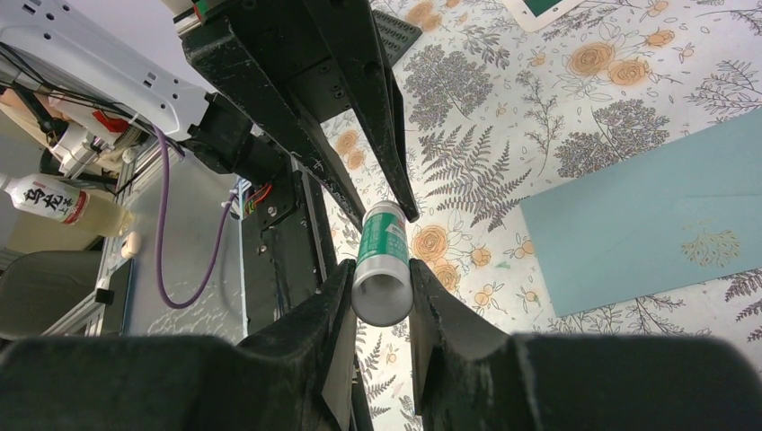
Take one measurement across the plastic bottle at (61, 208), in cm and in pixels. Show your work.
Physical size ≈ 7.2 cm
Edge pixels: (58, 221), (69, 186)
Apparent size = √((69 − 58)² + (221 − 186)²) = 37 px
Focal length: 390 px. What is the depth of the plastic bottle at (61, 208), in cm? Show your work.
Distance from the camera = focal length × physical size / apparent size = 390 × 7.2 / 37 = 75.9 cm
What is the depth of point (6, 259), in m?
1.90
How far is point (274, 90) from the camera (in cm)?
15.9
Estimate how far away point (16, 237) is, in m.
1.95
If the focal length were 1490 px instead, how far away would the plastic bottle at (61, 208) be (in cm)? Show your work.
Distance from the camera = focal length × physical size / apparent size = 1490 × 7.2 / 37 = 289.9 cm
